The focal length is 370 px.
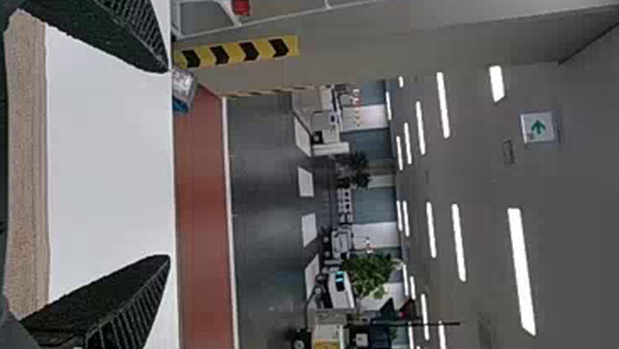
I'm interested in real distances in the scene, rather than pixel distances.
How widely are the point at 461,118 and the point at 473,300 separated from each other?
2818 millimetres

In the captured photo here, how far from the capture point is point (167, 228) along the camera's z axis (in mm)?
555

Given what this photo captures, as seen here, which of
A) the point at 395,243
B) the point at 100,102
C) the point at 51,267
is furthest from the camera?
the point at 395,243

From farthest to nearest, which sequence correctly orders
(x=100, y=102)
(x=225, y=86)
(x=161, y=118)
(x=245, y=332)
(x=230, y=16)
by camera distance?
(x=245, y=332) > (x=225, y=86) > (x=230, y=16) > (x=161, y=118) > (x=100, y=102)

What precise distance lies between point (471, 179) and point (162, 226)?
5.300m

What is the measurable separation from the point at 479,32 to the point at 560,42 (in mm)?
657

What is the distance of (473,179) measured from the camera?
514.2 cm

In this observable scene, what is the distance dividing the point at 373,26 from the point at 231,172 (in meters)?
1.956

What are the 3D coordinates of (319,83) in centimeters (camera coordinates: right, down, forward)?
(7.8, -71.2, 283.6)

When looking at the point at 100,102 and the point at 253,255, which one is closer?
the point at 100,102

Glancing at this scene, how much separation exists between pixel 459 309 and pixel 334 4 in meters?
6.094

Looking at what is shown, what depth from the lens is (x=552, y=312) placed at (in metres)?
3.234

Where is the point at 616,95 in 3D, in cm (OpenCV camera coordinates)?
(187.2, -48.4, 217.4)

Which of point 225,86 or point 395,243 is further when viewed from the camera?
point 395,243

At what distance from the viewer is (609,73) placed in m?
2.207

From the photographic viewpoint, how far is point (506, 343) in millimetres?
4385

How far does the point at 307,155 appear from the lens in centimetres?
823.6

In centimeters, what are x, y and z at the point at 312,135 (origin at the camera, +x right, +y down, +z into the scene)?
(8.1, -95.5, 895.4)

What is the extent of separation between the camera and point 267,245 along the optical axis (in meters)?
4.456

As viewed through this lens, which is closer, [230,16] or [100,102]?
[100,102]

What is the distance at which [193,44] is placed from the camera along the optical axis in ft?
7.387

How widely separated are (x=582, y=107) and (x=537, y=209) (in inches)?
45.79

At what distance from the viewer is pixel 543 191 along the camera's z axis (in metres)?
3.180
